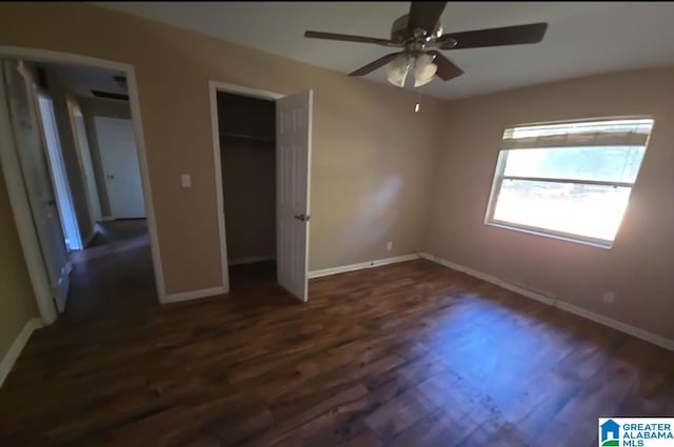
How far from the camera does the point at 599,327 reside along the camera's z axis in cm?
252

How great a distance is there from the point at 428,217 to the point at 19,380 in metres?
4.42

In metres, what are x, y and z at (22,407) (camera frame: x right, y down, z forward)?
(-1.76, 1.03, 1.46)

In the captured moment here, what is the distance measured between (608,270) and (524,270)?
0.70 m

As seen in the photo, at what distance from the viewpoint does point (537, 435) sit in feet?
4.83

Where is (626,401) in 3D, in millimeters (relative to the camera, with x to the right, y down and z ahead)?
(1893, 1166, 1711)

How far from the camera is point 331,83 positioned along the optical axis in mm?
2891

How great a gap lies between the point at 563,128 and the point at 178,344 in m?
4.20

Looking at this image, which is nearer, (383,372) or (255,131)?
(383,372)

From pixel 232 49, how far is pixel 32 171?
185cm

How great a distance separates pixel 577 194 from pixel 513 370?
206 cm

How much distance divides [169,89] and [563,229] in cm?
416

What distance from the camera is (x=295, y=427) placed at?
4.72ft

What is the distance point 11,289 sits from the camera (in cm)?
183

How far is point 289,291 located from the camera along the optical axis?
114 inches

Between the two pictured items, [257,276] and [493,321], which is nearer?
[493,321]

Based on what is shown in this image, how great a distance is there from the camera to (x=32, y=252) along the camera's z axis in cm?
197

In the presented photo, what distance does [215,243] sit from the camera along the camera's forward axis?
2641 mm

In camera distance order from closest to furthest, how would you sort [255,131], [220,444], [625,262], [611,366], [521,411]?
[220,444], [521,411], [611,366], [625,262], [255,131]

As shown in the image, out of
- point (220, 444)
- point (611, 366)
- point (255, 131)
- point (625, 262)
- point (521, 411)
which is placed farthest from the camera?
point (255, 131)

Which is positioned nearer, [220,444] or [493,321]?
[220,444]

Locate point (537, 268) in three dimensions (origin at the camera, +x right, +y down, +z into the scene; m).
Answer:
(2.32, 0.52, 3.02)

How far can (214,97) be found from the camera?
2.36m
